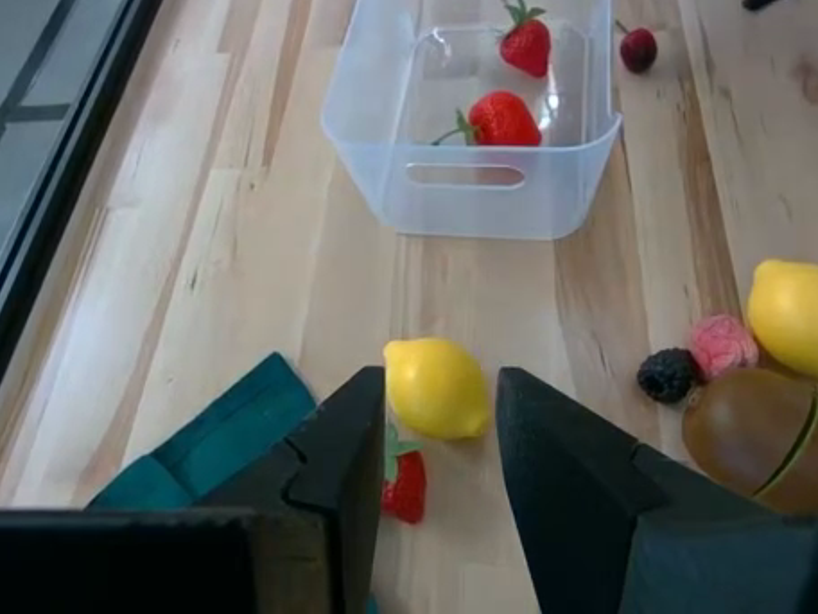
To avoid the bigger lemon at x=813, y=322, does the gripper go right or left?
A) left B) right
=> A)
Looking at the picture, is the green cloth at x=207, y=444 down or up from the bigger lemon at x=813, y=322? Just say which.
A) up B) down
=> B)
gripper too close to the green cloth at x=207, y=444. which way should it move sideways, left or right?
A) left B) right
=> B)
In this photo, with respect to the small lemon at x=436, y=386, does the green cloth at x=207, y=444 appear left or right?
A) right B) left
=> B)
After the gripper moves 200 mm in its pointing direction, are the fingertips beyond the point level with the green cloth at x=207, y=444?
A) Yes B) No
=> A)
